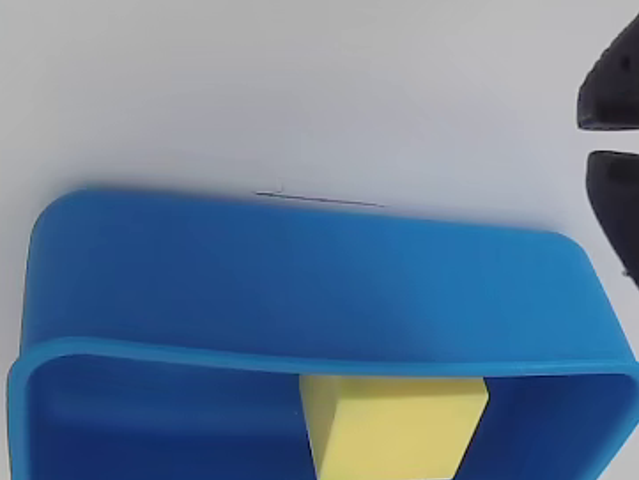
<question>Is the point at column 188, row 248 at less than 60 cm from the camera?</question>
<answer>Yes</answer>
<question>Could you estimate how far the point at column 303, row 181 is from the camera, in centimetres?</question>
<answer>32 cm</answer>
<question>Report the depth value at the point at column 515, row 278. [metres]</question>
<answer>0.32 m</answer>
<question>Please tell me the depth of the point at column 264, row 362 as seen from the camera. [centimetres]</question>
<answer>26 cm</answer>
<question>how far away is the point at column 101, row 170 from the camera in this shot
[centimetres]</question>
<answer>31 cm</answer>
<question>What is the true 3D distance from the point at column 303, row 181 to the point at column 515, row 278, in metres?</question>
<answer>0.06 m</answer>
